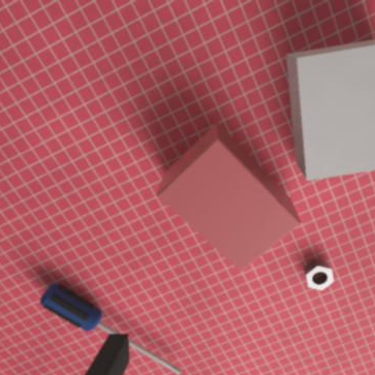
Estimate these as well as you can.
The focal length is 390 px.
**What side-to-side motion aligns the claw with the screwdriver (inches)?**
4.6 inches to the left

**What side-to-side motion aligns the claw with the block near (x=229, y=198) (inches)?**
0.4 inches to the left

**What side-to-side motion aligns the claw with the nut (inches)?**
2.3 inches to the right

